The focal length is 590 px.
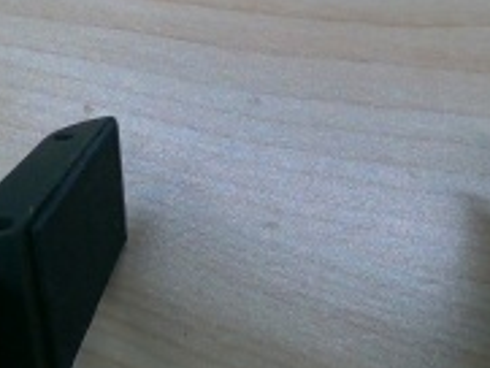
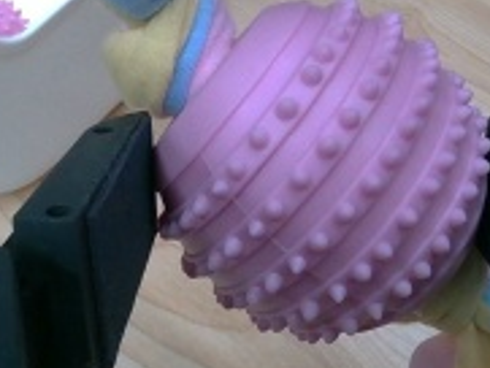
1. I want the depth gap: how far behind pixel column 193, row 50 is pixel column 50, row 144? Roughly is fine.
6 in
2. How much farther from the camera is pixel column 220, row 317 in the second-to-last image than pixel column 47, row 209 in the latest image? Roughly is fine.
1 in
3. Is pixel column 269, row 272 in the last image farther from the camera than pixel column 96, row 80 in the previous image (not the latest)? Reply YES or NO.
NO
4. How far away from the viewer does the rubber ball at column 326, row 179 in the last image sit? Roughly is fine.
3 in
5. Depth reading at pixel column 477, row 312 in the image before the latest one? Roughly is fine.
4 in
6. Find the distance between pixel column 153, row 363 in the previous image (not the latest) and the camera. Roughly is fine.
4 in
